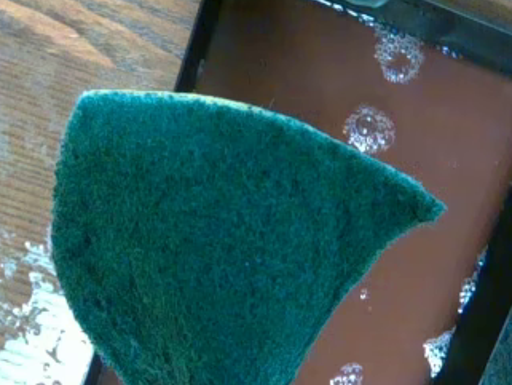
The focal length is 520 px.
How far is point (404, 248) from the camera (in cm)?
27.7
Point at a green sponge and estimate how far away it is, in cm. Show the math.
Position in the image: (230, 218)
Opposite edges: (72, 119), (319, 330)
Apparent size = √((319 - 72)² + (330 - 119)²) = 325 px
Actual size ≈ 5.9 cm
Depth = focal length × actual size / apparent size = 520 × 5.9 / 325 = 9.4 cm
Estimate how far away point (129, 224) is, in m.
0.094
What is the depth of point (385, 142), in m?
0.267
